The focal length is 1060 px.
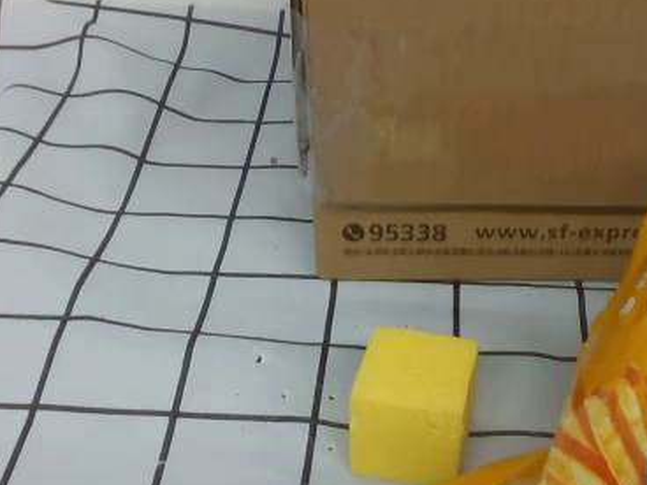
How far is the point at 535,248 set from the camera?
396 mm

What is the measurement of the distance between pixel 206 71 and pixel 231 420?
22.0 cm

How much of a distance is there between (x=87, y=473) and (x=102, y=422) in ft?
0.070

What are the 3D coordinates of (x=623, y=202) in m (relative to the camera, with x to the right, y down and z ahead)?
(0.108, -0.014, 0.381)

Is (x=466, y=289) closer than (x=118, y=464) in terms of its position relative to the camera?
No

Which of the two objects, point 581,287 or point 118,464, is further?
point 581,287

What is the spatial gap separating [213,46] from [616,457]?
0.343 m

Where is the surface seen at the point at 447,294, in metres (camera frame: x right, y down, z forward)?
(0.046, 0.019, 0.390)

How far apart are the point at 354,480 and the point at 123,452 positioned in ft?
0.236

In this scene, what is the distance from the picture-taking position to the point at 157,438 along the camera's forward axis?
1.096 ft

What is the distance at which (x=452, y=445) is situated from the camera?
301 millimetres

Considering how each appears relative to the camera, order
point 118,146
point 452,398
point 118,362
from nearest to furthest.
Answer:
point 452,398, point 118,362, point 118,146

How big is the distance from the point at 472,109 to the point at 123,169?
0.534ft

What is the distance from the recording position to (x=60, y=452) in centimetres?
32.9

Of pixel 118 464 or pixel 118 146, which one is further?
pixel 118 146

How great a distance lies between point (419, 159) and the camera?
1.207 ft

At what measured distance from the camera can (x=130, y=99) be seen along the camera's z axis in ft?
1.609

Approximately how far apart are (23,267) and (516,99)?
18.9 centimetres

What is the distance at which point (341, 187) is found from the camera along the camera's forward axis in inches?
14.79

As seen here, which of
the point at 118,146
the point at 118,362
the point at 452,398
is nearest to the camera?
the point at 452,398

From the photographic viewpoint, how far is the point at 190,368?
0.360 metres

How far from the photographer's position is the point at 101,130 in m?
0.471

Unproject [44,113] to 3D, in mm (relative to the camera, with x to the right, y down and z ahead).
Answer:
(-122, -56, 480)
